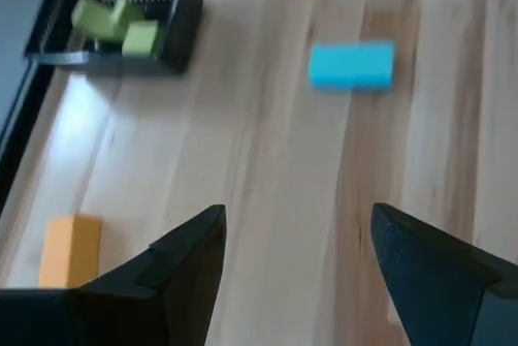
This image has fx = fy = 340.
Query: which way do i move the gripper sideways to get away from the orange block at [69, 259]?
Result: Right.
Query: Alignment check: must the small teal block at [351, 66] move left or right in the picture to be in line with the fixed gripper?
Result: Left.
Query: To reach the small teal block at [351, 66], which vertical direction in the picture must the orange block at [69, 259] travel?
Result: Up.
